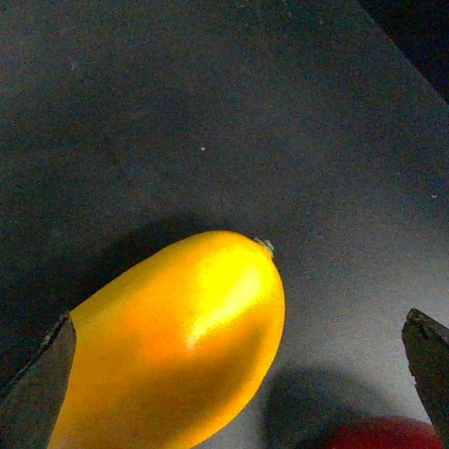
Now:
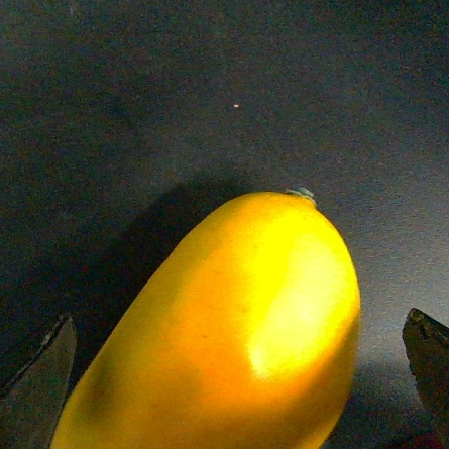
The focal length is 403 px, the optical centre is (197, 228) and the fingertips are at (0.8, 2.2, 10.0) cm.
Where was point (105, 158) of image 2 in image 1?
[93, 188]
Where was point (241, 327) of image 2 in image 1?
[186, 322]
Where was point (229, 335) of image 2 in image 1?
[175, 325]
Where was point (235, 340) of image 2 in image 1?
[180, 330]
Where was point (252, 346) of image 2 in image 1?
[191, 338]
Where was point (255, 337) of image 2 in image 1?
[195, 331]
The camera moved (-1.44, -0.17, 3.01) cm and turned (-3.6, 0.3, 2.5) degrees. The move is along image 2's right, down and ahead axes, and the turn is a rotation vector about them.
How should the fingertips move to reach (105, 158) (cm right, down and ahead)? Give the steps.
Match in image 1: (93, 188)
Lens distortion: small
Without the rotation = (93, 188) rotated by (3.6, -0.3, -2.5) degrees = (88, 167)
Shift in x = 88 - 105 = -17 px
Pixels from centre = 88 - 197 = -109 px
Depth = (focal length * move right - pixels from centre * move ahead) / shift = (403 * (-1.44) - (-109) * 3.01) / (-17) = (-580.32 - (-328.09)) / (-17) = -252.23 / (-17) = 14.8 cm
Right of the camera = (x - centre x) * depth / focal length = (105 - 197) * 14.8 / 403 = -3.4 cm
Down from the camera = (y - centre y) * depth / focal length = (158 - 228) * 14.8 / 403 = -2.6 cm
From the fingertips = (right, down, depth) - fingertips = (-3.4, -2.6, 14.8) - (0.8, 2.2, 10.0) = (-4.2, -4.8, 4.8) cm
Is that point where the fingertips would close? no
